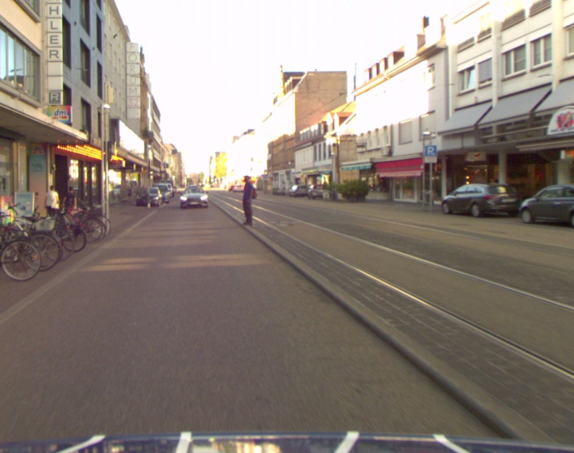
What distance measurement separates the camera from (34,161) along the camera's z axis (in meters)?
20.1

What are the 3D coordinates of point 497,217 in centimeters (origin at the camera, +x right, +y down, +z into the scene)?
(918, -53, 2519)

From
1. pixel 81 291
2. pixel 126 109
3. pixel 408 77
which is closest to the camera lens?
pixel 81 291

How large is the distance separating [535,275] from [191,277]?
5.82 m

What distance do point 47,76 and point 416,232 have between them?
646 inches

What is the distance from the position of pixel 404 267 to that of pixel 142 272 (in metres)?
4.91

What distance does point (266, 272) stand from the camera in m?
9.43

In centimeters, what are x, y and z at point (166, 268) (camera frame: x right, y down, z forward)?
(-250, 85, 975)

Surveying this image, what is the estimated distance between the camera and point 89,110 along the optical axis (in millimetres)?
28233

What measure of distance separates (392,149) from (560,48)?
18.4 meters

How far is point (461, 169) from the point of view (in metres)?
34.1

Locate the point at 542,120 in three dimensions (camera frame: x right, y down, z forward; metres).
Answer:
(11.91, -5.28, 26.70)

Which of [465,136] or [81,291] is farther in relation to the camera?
[465,136]

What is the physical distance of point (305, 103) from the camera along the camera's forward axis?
263 feet

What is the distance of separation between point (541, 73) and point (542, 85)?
54cm

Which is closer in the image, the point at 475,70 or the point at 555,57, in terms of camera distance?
the point at 555,57

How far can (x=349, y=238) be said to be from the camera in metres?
14.4

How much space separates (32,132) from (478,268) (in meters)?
13.7

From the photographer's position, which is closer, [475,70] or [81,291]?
[81,291]

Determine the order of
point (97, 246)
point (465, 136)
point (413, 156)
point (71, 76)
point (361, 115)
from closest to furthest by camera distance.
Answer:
1. point (97, 246)
2. point (71, 76)
3. point (465, 136)
4. point (413, 156)
5. point (361, 115)

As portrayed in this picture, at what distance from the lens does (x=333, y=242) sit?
535 inches

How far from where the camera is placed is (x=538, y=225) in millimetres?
20835

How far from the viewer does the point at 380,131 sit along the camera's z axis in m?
45.4
